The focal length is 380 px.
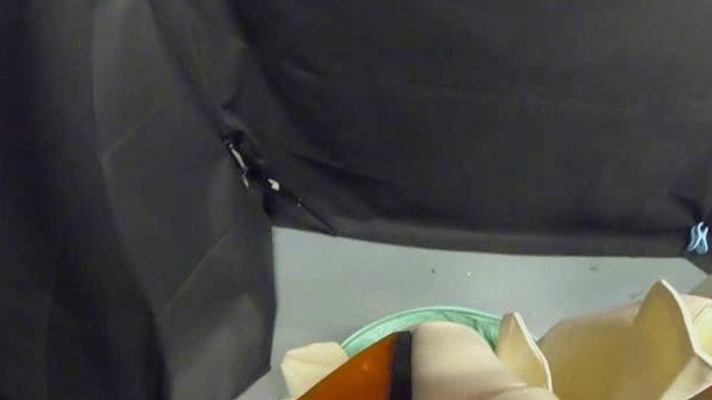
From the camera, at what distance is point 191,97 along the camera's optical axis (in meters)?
0.822

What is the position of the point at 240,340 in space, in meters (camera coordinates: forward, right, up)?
(1.029, -0.365, -0.484)

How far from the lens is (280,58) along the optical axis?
0.806m

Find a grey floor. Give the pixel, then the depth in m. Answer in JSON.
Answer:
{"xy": [427, 279], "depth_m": 1.229}

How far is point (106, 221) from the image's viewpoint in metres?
0.677

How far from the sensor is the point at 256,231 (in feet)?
3.770

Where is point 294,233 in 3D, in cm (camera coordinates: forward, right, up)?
(139.2, -23.3, -14.3)

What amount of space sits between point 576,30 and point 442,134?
16.93 inches

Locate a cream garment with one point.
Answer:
[648, 355]

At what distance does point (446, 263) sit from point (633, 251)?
0.764m

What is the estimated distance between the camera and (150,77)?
2.305 feet

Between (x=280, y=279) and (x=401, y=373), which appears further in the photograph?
(x=280, y=279)

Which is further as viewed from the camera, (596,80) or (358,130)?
(358,130)

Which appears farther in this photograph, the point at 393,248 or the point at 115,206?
the point at 393,248

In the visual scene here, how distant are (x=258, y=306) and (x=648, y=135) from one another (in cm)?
128.1

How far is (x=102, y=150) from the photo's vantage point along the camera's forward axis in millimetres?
648

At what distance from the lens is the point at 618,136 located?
2.555 feet

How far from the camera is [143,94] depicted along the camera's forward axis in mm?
702

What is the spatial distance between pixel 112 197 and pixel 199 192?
26.3cm
